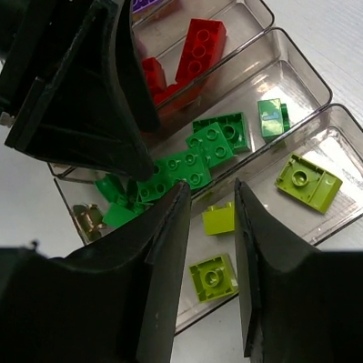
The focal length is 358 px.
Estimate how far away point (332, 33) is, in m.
0.333
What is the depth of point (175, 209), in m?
0.115
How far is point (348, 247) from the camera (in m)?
0.296
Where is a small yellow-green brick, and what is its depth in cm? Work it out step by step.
Position in the image: (219, 218)
Edge pixels: (217, 206), (220, 234)
Span in pixels = sqrt((220 - 217)^2 + (234 - 206)^2) = 28 px
Actual span ≈ 2.3 cm
Depth = focal length * actual span / span in pixels = 358 * 2.3 / 28 = 29.4 cm
